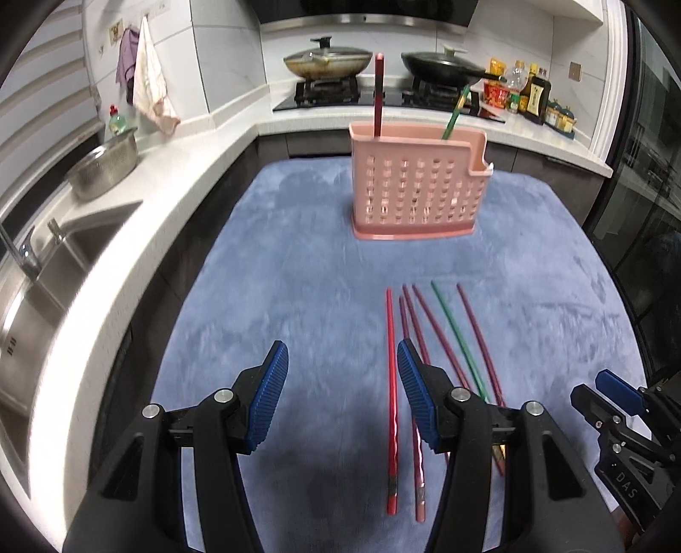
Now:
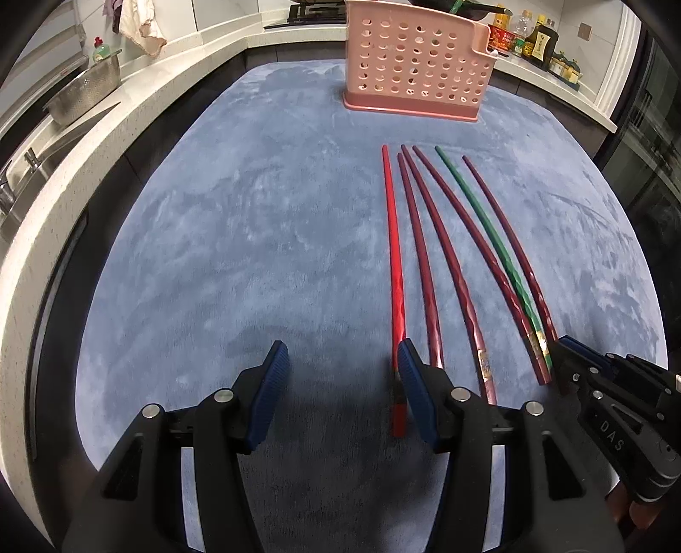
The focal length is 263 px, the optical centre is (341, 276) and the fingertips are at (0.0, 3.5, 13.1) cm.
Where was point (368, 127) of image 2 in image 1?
[375, 264]
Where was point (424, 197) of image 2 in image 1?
[419, 340]
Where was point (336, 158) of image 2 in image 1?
[348, 304]
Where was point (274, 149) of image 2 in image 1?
[296, 290]
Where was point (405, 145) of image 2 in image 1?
[406, 284]
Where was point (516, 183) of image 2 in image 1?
[502, 303]
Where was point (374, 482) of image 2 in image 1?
[375, 540]
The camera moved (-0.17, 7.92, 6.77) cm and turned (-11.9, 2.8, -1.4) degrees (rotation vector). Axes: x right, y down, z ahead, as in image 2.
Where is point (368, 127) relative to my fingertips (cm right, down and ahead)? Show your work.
Match in image 1: (375, 264)
Lens distortion: too large to triangulate
Depth ≈ 25.3 cm
Right of the camera ≈ 3.0 cm
Down from the camera ≈ -16.2 cm
Offset = (right, down, depth) - fingertips = (3.0, -16.2, 25.3) - (0.0, 3.5, 13.1) = (3.0, -19.7, 12.2) cm
Between the fingers? no
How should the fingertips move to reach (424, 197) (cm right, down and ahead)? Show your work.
Match in image 1: (419, 340)
Lens distortion: too large to triangulate
Depth ≈ 20.1 cm
Right of the camera ≈ 6.8 cm
Down from the camera ≈ -6.5 cm
Offset = (right, down, depth) - fingertips = (6.8, -6.5, 20.1) - (0.0, 3.5, 13.1) = (6.8, -10.0, 7.0) cm
Between the fingers? no
